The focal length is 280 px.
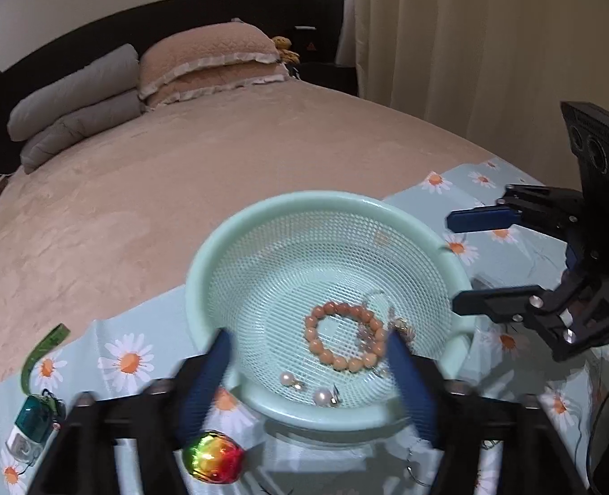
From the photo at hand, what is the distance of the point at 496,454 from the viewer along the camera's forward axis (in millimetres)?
139

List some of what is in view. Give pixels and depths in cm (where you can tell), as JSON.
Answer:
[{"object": "daisy-print cloth", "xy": [129, 360], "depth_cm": 20.1}, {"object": "rainbow-coloured faceted gem", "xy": [214, 457], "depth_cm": 14.0}, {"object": "pale curtain", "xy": [488, 59], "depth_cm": 75.8}, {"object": "bed", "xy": [174, 171], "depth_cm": 46.4}, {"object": "mint green basket", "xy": [228, 248], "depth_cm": 22.2}, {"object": "green strap", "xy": [46, 345]}]

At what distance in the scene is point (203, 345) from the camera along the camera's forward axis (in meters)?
0.145

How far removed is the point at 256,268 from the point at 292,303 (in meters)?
0.048

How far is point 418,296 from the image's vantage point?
238 mm

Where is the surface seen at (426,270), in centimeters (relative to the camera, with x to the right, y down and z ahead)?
(10.8, 1.9, 22.8)

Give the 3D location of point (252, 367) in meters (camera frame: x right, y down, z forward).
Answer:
(-0.042, 0.097, 0.206)

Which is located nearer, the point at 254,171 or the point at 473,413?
the point at 473,413

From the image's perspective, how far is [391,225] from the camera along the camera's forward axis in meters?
0.252

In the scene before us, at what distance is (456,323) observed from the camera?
0.543 ft

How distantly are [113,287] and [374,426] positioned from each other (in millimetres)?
296

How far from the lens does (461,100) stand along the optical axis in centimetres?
99.4

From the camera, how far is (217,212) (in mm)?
362

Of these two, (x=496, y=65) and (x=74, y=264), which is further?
(x=496, y=65)

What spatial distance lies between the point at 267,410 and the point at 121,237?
0.328m

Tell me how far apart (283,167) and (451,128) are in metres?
1.101

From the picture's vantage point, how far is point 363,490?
0.450ft

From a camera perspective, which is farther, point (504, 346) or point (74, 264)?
point (74, 264)
